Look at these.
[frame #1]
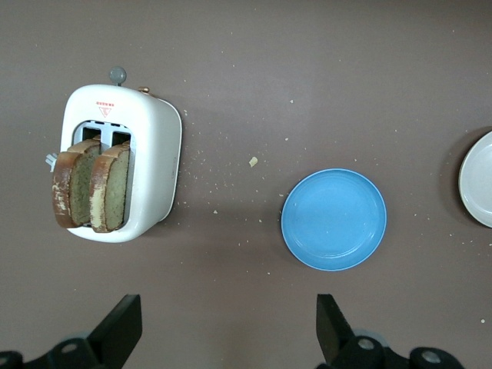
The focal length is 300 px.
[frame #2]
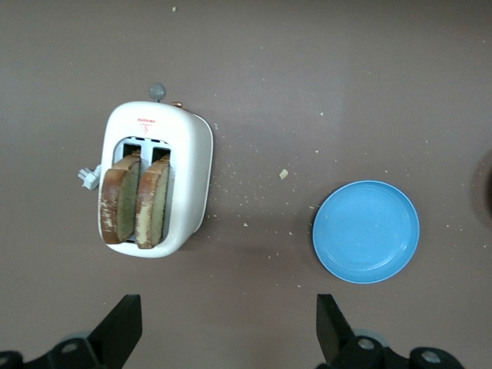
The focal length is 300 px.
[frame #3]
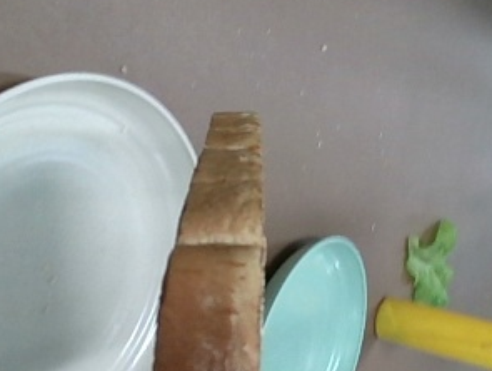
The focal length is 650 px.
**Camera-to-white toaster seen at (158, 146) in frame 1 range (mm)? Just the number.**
422

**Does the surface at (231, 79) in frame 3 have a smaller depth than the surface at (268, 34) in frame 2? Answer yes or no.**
Yes

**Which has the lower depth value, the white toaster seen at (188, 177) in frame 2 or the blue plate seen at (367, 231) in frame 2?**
white toaster

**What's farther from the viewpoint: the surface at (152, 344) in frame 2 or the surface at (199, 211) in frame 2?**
surface at (152, 344) in frame 2

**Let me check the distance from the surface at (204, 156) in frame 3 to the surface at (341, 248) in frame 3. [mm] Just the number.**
438

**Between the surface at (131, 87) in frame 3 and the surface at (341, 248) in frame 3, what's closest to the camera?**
surface at (131, 87) in frame 3

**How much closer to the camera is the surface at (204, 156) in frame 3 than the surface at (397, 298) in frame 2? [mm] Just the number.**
447

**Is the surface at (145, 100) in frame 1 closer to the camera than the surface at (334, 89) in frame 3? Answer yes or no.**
Yes

